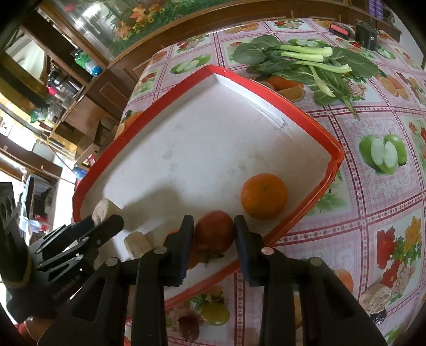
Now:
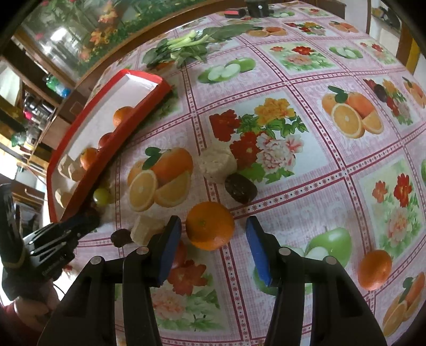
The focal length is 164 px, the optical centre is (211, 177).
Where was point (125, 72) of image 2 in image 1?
[214, 70]
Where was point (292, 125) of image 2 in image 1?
[416, 252]
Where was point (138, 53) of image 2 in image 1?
[216, 43]
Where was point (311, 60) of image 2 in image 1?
out of view
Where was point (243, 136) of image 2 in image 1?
[393, 264]
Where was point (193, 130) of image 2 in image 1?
[361, 250]
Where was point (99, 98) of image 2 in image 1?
[165, 103]
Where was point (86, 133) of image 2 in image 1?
[142, 164]
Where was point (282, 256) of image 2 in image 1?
on the gripper
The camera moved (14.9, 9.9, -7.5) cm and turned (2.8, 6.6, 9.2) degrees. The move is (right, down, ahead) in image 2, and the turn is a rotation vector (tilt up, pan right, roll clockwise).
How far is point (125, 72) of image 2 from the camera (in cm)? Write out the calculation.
Same point in image 1: (214, 70)
Lens distortion: too large to triangulate
Estimated depth: about 26.6 cm
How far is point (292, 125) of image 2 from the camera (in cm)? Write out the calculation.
Same point in image 1: (416, 252)
Lens distortion: too large to triangulate
Estimated depth: about 13.9 cm
